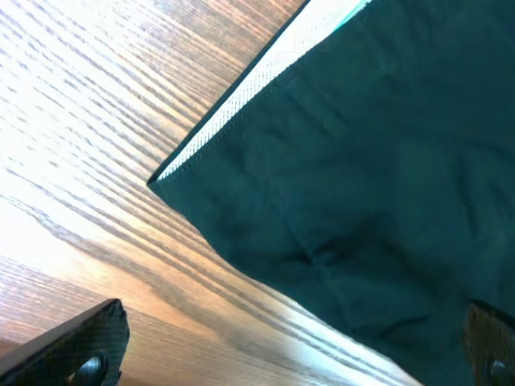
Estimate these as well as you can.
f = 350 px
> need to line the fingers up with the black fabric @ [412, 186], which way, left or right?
Right
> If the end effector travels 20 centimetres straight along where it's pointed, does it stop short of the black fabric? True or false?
False
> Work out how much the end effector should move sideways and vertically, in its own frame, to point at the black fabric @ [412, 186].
7.9 centimetres right; 2.8 centimetres down
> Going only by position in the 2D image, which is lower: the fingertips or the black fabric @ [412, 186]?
The fingertips
